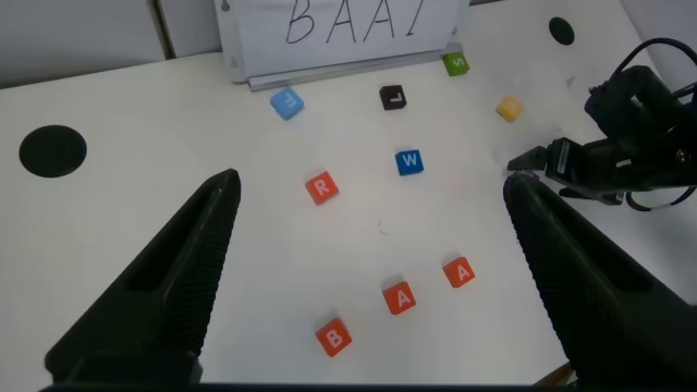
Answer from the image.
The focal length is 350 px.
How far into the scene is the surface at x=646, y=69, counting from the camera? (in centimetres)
Its depth is about 32.7 centimetres.
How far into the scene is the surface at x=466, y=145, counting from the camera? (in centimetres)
Its depth is about 51.5 centimetres.
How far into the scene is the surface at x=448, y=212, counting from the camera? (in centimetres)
Its depth is about 48.0 centimetres.
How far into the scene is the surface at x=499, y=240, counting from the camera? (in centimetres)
Its depth is about 49.2 centimetres.
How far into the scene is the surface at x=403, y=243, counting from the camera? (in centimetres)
Its depth is about 45.1 centimetres.
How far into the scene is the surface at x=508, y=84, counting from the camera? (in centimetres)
Its depth is about 56.8 centimetres.
